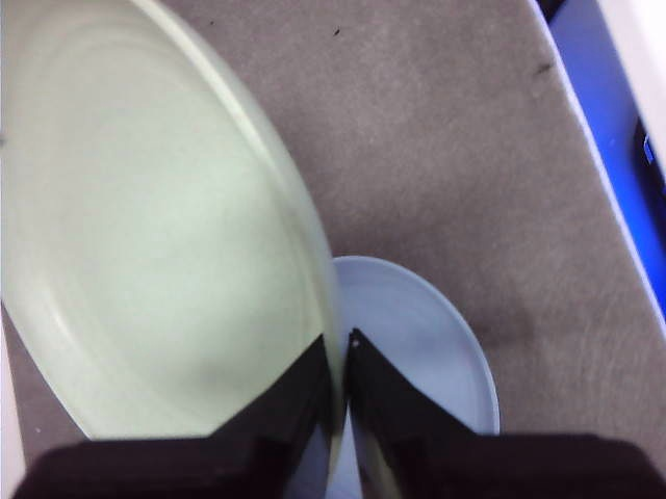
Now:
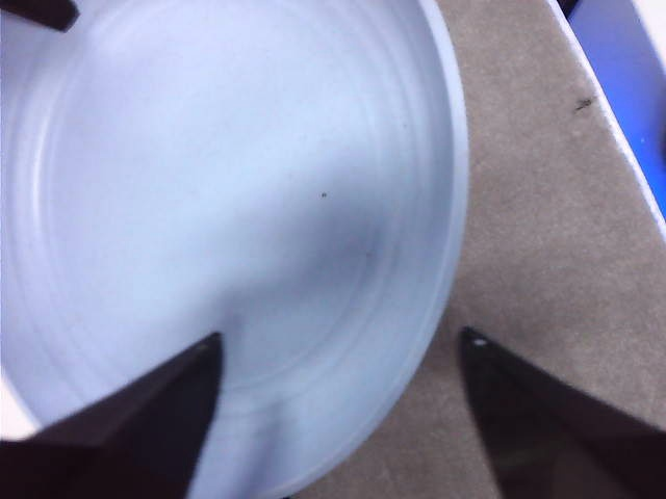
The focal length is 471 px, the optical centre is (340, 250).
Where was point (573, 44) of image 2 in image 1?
[538, 15]
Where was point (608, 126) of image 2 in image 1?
[563, 88]
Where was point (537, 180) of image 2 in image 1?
[500, 136]
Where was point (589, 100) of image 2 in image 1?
[548, 65]
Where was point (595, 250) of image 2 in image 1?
[546, 198]
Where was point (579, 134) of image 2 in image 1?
[538, 95]
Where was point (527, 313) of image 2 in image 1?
[484, 256]
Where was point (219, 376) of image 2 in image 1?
on the gripper
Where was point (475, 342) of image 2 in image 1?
on the gripper
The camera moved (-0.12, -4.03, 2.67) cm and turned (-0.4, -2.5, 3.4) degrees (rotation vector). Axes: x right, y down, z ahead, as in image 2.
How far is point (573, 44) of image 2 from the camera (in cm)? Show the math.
Match in image 1: (538, 15)
Lens distortion: small
Corrected for the turn = (538, 15) rotated by (0.4, 2.5, -3.4) degrees = (549, -6)
Parallax in y = -6 - 44 = -50 px
Pixels from centre = -6 - 250 = -256 px
Depth = (focal length · move down - pixels from centre · move ahead) / parallax = (471 · (-4.03) - (-256) · 2.67) / (-50) = (-1898.13 - (-683.52)) / (-50) = -1214.61 / (-50) = 24.3 cm
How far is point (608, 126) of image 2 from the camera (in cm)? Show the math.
Match in image 1: (563, 88)
Lens distortion: small
Corrected for the turn = (563, 88) rotated by (0.4, 2.5, -3.4) degrees = (579, 67)
Parallax in y = 67 - 126 = -59 px
Pixels from centre = 67 - 250 = -183 px
Depth = (focal length · move down - pixels from centre · move ahead) / parallax = (471 · (-4.03) - (-183) · 2.67) / (-59) = (-1898.13 - (-488.61)) / (-59) = -1409.52 / (-59) = 23.9 cm
